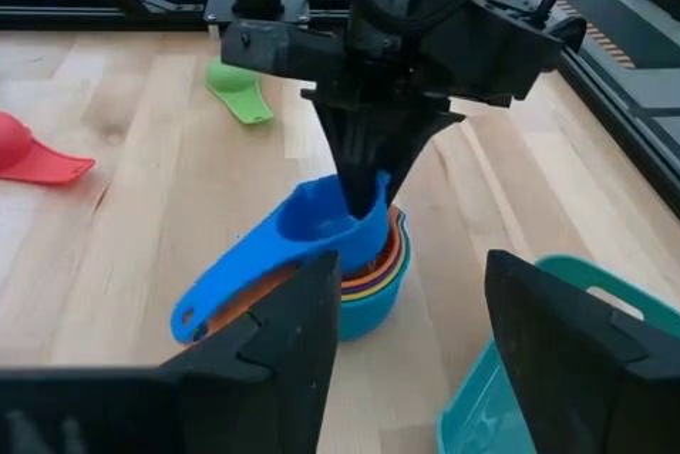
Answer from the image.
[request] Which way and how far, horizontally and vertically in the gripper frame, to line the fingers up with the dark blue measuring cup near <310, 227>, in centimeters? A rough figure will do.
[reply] The alignment correction needed for the dark blue measuring cup near <310, 227> in gripper coordinates is 5 centimeters to the left and 6 centimeters down.
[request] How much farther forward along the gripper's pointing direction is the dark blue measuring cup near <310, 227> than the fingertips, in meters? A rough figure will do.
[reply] The dark blue measuring cup near <310, 227> is 0.17 meters ahead.
